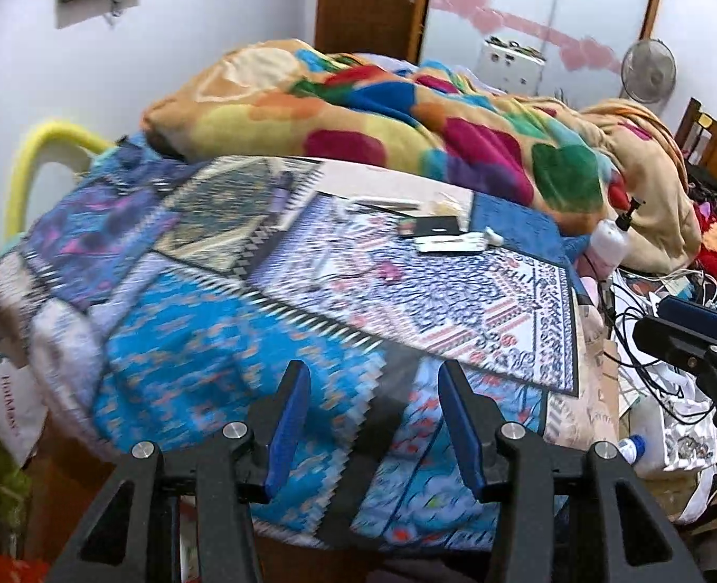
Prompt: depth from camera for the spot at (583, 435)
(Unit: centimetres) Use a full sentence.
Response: The distance between the lens and the spot at (583, 435) is 21.1cm.

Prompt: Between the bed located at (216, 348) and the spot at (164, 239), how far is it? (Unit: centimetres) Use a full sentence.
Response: The actual distance between the spot at (164, 239) and the bed located at (216, 348) is close to 17.9cm.

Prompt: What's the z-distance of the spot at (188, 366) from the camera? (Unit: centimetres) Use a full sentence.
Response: Relative to the camera, the spot at (188, 366) sits at a depth of 24.9cm.

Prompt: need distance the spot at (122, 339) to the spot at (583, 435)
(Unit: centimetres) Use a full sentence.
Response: distance from the spot at (122, 339) to the spot at (583, 435) is roughly 43.0cm

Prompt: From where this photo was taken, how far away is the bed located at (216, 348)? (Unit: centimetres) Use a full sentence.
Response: The distance from the camera to the bed located at (216, 348) is 25.4cm.

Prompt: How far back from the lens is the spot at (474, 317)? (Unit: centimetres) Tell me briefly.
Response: The scene depth at the spot at (474, 317) is 28.7cm.

